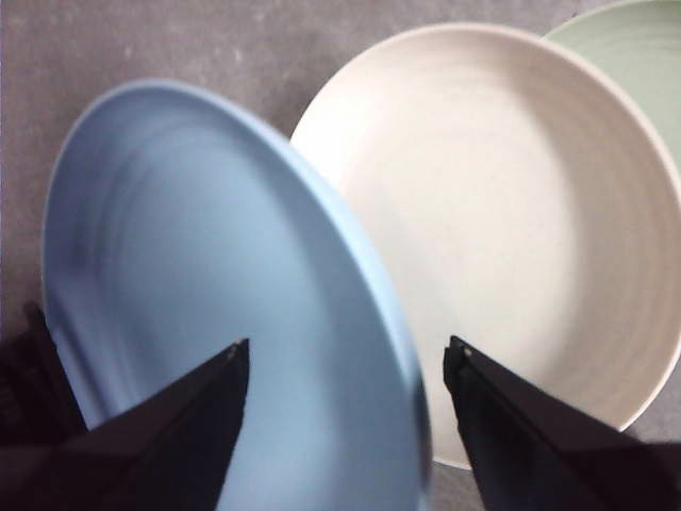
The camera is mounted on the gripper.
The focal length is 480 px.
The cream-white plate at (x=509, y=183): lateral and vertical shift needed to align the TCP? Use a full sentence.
The planar move that aligns the end effector with the cream-white plate at (x=509, y=183) is 7.4 cm to the right and 2.5 cm up.
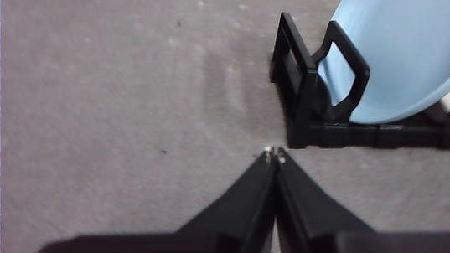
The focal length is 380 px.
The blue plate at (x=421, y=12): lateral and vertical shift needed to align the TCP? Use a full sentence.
The planar move that aligns the end effector with the blue plate is 13.8 cm to the right and 0.9 cm up.
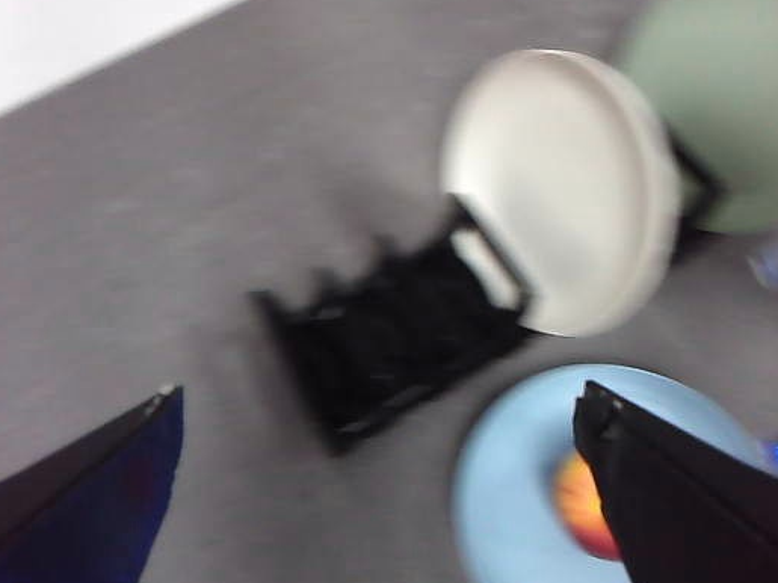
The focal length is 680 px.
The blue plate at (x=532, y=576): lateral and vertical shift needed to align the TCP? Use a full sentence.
The planar move that aligns the end effector with the blue plate at (x=532, y=576) is 10.1 cm to the right and 28.5 cm down.
